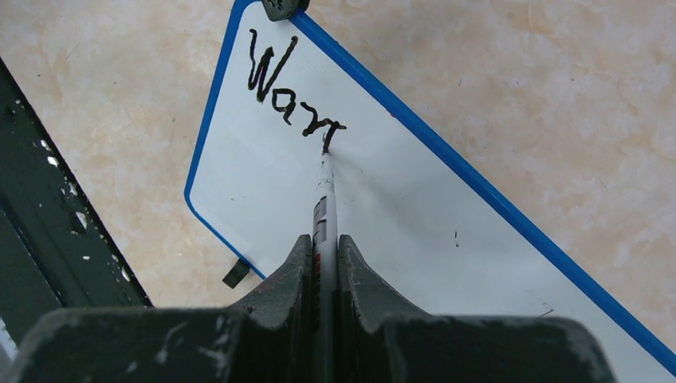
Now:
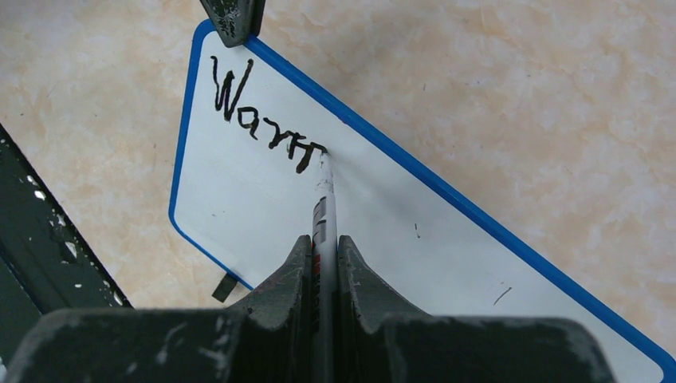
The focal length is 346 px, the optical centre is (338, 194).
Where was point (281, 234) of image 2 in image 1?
[304, 226]
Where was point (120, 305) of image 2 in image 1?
[127, 283]
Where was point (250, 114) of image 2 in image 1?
[286, 97]
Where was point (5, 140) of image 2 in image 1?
[21, 100]
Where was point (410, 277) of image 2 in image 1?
[441, 285]
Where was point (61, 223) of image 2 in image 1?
[73, 192]
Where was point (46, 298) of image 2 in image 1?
[53, 267]
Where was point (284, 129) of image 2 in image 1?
[323, 117]
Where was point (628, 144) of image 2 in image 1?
[670, 161]
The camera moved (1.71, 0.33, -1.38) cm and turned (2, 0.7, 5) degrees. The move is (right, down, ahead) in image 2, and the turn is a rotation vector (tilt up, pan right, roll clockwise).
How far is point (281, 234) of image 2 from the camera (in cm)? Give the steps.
In image 1: (304, 226)
Lens distortion: small
Corrected for the turn = (304, 226) rotated by (-2, -0.7, -5) degrees = (303, 241)
Shift in x = 303 − 281 = 22 px
Pixels from centre = 303 − 338 = -35 px
Depth = (focal length × move right − pixels from centre × move ahead) ÷ shift = (346 × 1.71 − (-35) × (-1.38)) ÷ 22 = (591.66 − 48.3) ÷ 22 = 543.36 ÷ 22 = 24.7 cm
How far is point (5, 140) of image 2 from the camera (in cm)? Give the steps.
In image 1: (21, 100)
Lens distortion: small
Corrected for the turn = (21, 100) rotated by (-2, -0.7, -5) degrees = (9, 140)
Shift in x = 9 − 5 = 4 px, too small to triangulate
Depth ≈ 33.2 cm
